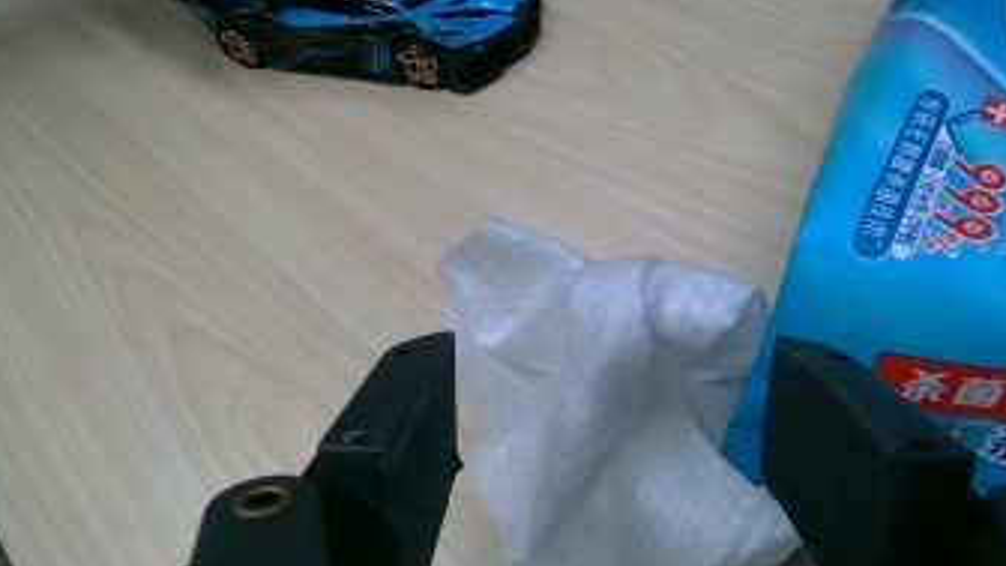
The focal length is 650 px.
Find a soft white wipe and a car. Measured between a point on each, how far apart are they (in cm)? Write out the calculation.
Soft white wipe: pixel (606, 348), depth ≈ 9.3 cm
Car: pixel (429, 31), depth ≈ 23.7 cm
Difference across the image ≈ 12.3 cm
Depth difference = 23.7 - 9.3 = 14.4 cm
Straight-line distance = √(difference across the image² + depth difference²) = √(12.3² + 14.4²) = 18.9 cm
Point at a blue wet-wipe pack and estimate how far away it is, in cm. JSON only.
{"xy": [986, 265], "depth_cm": 10.1}
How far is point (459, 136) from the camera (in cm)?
23.5
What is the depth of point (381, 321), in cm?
19.5
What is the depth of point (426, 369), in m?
0.09
